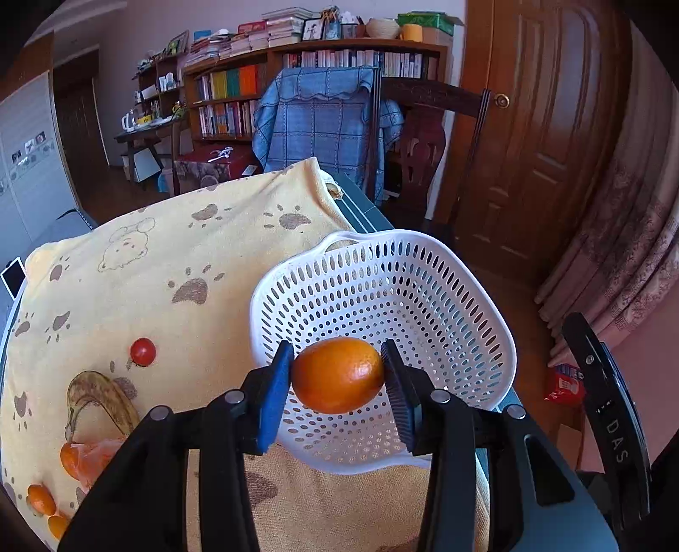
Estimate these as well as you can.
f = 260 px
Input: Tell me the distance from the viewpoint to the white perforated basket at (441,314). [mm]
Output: Depth: 218mm.
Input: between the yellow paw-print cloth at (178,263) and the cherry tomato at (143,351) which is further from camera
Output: Probably the yellow paw-print cloth.
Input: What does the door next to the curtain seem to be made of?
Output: It seems to be made of brown wood.
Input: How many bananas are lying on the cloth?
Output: Just one.
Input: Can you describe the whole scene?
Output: A black gripper is holding an orange fruit over a white basket with holes, on a table covered by a pale yellow cloth with paw prints. More fruit lies on the left side of the cloth. Behind the table are a chair, shelves full of books, a closed door and a pinkish curtain.
